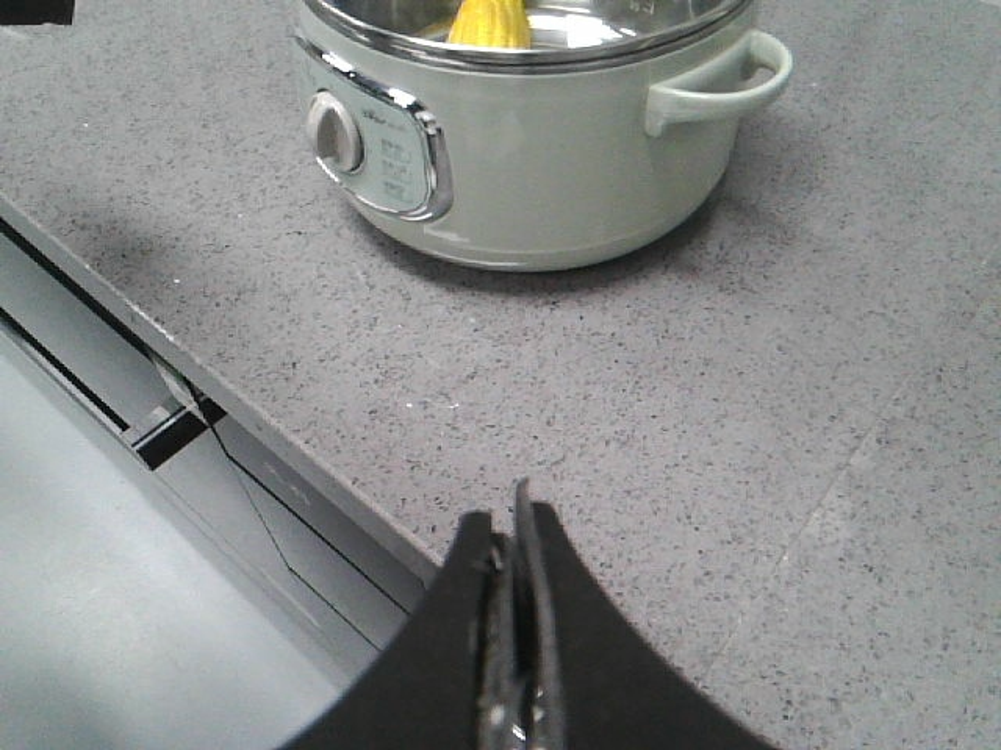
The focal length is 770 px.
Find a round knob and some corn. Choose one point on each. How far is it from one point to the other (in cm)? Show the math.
Round knob: at (332, 128), depth ≈ 37.0 cm
Corn: at (474, 30), depth ≈ 42.5 cm
Offset across the image ≈ 9.7 cm
Depth offset = 42.5 − 37.0 = 5.5 cm
Total distance = √(offset across the image² + depth offset²) = √(9.7² + 5.5²) = 11.2 cm
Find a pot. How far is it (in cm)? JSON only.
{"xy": [554, 155], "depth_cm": 34.8}
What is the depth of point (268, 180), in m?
0.490
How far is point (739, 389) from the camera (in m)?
0.380
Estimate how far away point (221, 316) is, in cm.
41.6
